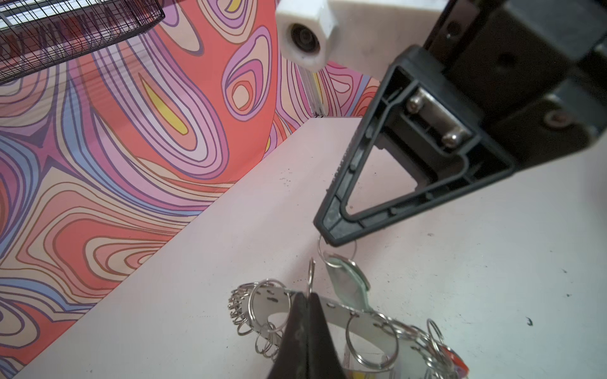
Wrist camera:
[request] Give me the range from the camera to point (72, 207). [millimeters] Return JSON.
[reply] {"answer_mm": 454}
[request] Distance of point (258, 233) from the lens, in millimeters? Return JSON.
[reply] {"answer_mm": 447}
[request] How far back from the lens is point (97, 343), in millimeters? Return JSON.
[reply] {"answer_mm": 391}
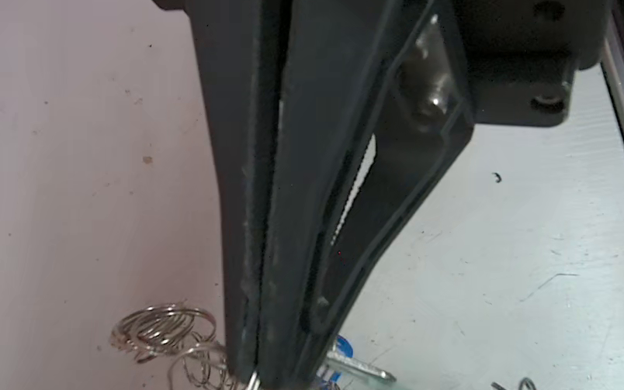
[request] Give me the range from the camera to point (303, 92). [millimeters] Return JSON.
[reply] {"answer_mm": 95}
[request] Distance of point (9, 63) from the lens, in millimeters? Return JSON.
[reply] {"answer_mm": 476}
[request] How far back from the lens is point (67, 240), in millimeters? Return JSON.
[reply] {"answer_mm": 391}
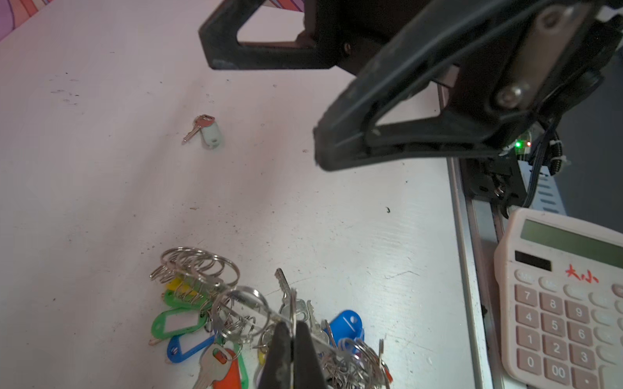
[request] Give me the range from the camera to the loose key seen at (205, 131). [millimeters] Return JSON.
[reply] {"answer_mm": 332}
[request] Distance of point (295, 271) from the lens, in millimeters? Return JSON.
[reply] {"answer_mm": 267}
[request] How far back from the lens is point (146, 143), in millimeters? Return JSON.
[reply] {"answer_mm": 318}
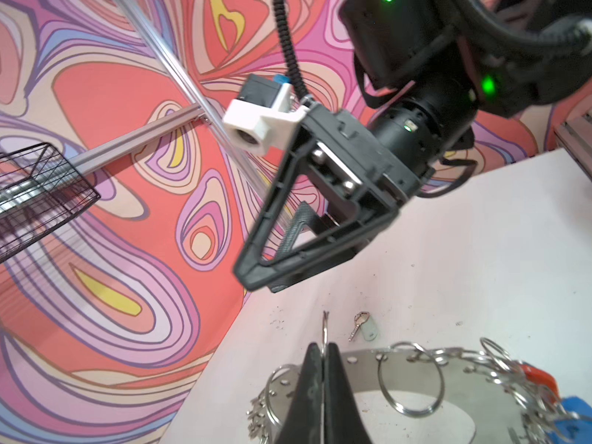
[request] Give me the range from the camera to the pale mint tag seen at (365, 329). [millimeters] Return JSON.
[reply] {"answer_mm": 376}
[request] Distance of point (326, 421) from the lens, in millimeters? Return JSON.
[reply] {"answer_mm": 63}
[request] How far back from the lens is point (514, 312), in millimeters? Return JSON.
[reply] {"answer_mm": 265}
